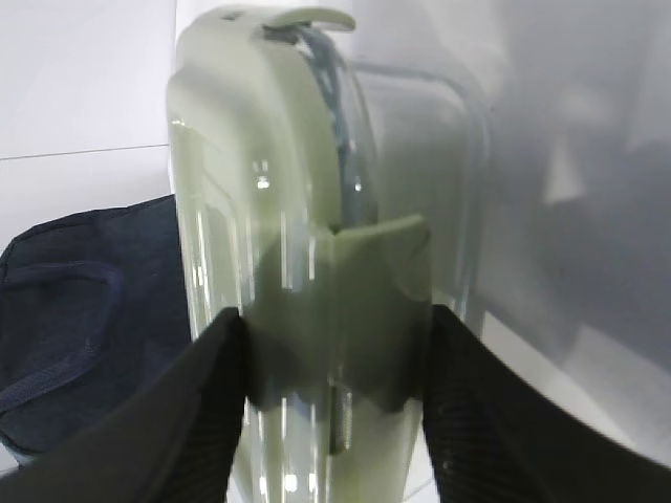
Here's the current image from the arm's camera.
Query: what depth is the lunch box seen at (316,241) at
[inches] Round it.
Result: approx. 3in
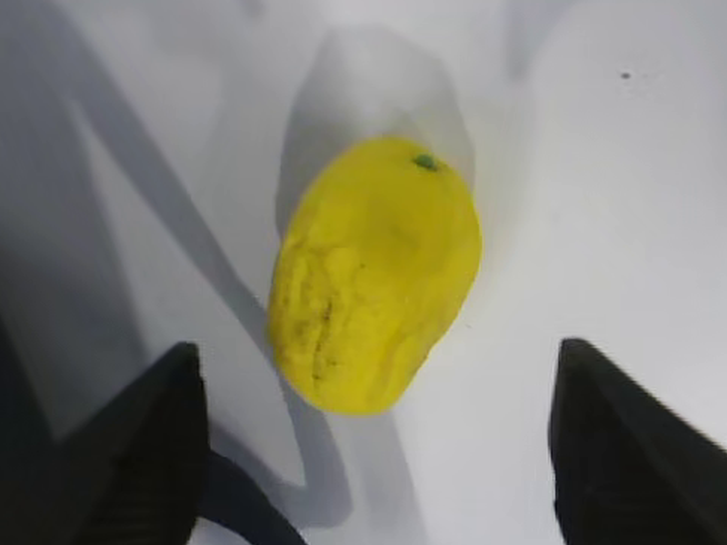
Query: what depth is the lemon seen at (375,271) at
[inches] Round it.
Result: approx. 6in
